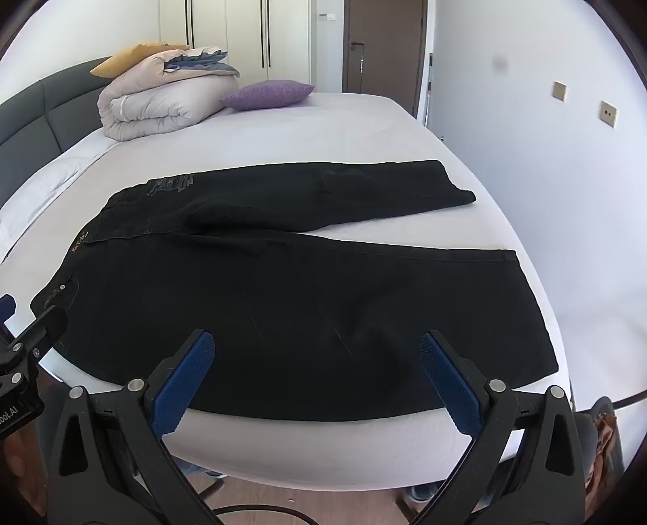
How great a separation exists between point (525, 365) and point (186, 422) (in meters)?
0.350

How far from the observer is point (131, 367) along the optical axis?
0.189m

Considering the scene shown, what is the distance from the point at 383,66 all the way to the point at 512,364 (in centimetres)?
297.8

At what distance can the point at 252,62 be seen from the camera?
1.835 metres

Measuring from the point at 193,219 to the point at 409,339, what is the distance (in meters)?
0.345

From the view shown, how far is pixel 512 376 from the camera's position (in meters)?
0.185

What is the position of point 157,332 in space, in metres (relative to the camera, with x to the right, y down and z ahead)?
(-0.186, 0.083, 0.223)

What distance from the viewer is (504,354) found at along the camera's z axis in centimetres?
20.3

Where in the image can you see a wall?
[566, 182]

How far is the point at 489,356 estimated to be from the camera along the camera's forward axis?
0.204 m

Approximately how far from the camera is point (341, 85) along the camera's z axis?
2.377 metres

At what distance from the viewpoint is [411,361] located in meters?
0.208

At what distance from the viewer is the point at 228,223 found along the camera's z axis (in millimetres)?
350

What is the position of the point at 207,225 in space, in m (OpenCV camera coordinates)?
(-0.180, -0.049, 0.351)
